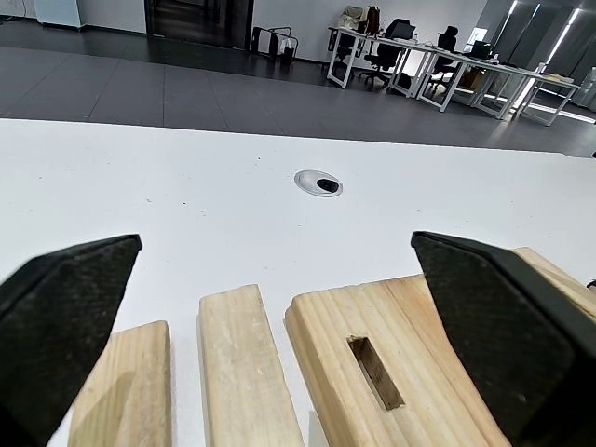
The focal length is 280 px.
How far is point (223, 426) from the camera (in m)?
0.117
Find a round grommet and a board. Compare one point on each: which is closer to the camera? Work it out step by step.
Round grommet: at (319, 183), depth ≈ 34.9 cm
Board: at (249, 402), depth ≈ 12.4 cm
Depths: 12.4 < 34.9
Closer: board
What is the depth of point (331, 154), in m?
0.430
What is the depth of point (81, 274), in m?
0.068
